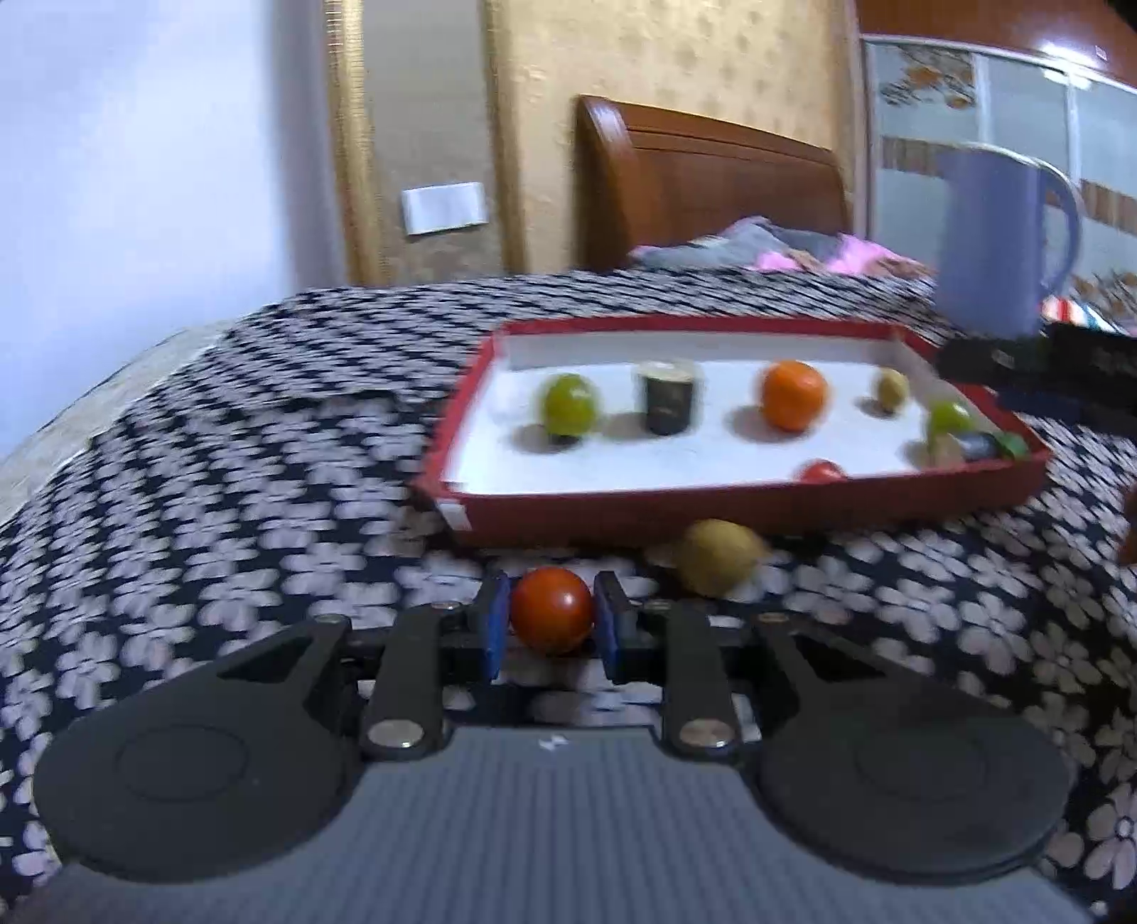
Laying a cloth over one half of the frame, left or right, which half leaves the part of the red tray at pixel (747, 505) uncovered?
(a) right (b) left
(b)

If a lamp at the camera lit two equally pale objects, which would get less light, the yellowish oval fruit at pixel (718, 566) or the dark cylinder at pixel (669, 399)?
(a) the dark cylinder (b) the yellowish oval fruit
(a)

